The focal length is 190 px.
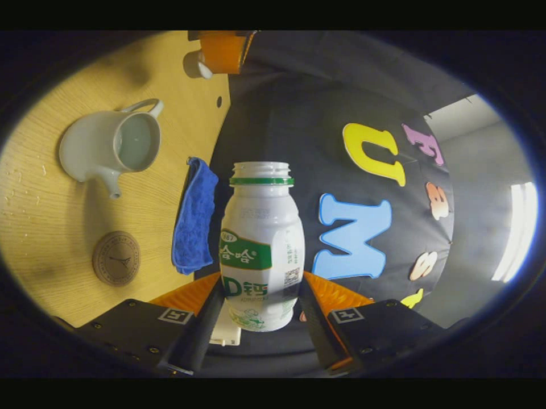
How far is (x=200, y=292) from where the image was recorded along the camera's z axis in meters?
0.102

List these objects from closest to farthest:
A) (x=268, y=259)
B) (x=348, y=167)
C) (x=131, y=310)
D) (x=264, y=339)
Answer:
(x=131, y=310), (x=268, y=259), (x=264, y=339), (x=348, y=167)

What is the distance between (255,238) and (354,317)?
0.072 metres

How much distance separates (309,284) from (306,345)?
0.530m

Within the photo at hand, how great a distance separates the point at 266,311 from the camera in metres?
0.111

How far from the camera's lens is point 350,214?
0.554 metres

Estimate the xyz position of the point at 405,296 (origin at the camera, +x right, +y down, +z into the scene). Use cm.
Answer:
(53.1, 37.8, 49.8)

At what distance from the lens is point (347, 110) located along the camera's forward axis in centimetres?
67.4

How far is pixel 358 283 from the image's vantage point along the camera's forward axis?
51.4cm

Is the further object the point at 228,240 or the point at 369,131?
the point at 369,131

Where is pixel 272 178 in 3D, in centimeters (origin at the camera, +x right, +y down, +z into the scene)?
(0.0, -1.7, 10.4)

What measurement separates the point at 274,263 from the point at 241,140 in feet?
2.028

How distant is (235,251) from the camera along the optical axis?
10.4 cm

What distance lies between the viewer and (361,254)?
1.703 ft

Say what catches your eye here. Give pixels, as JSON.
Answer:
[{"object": "lid", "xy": [193, 63]}]

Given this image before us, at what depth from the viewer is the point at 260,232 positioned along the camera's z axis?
0.101 metres

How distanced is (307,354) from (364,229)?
50.1 centimetres

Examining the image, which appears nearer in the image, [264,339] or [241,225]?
[241,225]
